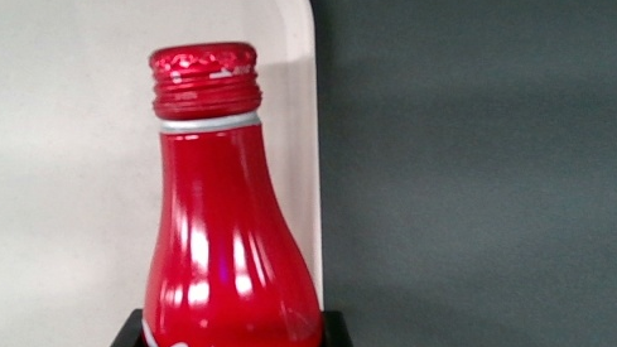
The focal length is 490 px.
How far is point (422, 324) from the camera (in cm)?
18.8
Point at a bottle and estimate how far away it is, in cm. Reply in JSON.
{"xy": [232, 311], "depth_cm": 11.3}
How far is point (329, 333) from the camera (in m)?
0.128
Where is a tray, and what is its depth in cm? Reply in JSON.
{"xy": [8, 160], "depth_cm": 18.8}
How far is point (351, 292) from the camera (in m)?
0.188
